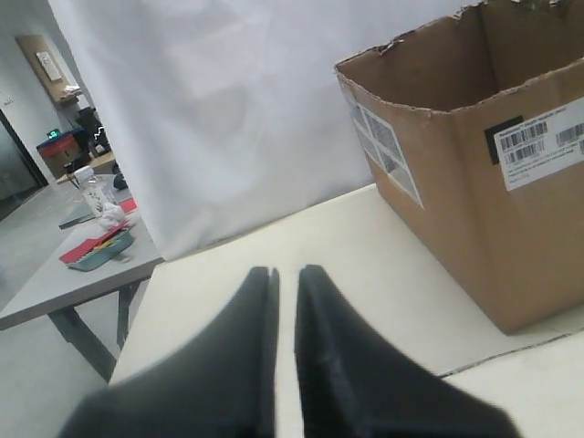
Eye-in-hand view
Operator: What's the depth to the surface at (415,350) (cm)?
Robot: 38.0 centimetres
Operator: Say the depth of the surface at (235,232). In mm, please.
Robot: 715 millimetres
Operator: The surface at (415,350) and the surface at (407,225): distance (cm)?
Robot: 20.0 centimetres
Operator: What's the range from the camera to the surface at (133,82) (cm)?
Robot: 60.8 centimetres
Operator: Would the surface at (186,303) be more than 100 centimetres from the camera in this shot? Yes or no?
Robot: no
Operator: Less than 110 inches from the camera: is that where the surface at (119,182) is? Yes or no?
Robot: yes
